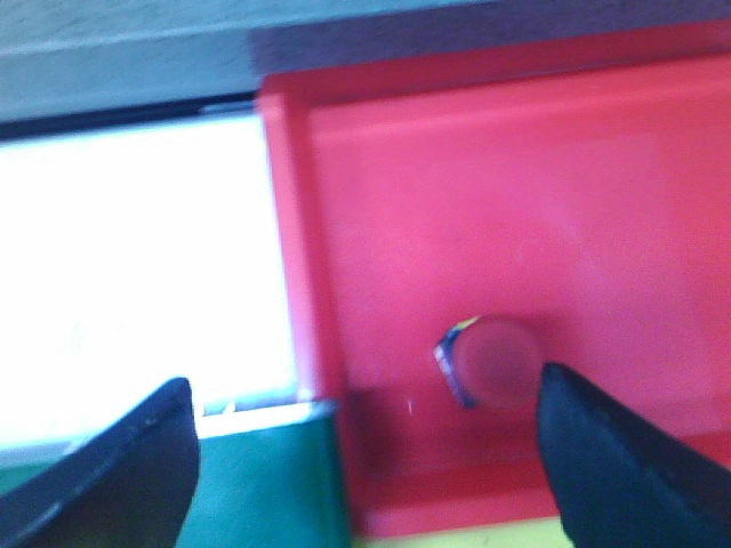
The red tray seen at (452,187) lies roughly 22.2 cm from the fingertips.
